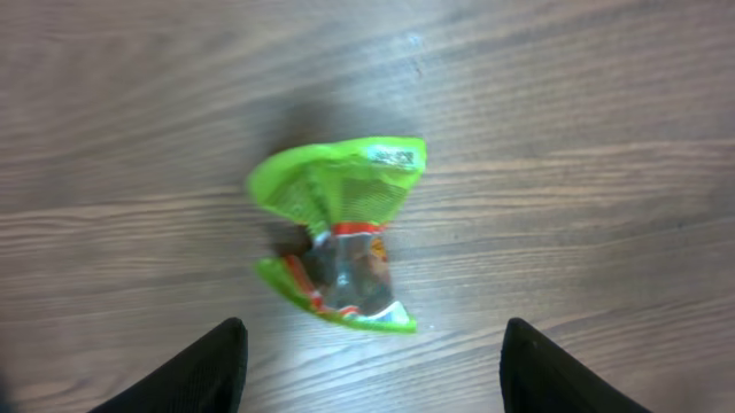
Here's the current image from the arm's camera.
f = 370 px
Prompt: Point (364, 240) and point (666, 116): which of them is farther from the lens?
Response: Point (666, 116)

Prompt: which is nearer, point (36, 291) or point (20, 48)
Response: Point (20, 48)

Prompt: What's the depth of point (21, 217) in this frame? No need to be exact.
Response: 31 centimeters

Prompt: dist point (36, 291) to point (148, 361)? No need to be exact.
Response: 11 centimeters

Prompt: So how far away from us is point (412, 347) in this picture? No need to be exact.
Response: 36 centimeters

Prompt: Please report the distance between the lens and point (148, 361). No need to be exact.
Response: 35 centimeters

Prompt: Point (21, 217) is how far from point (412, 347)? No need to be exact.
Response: 36 centimeters

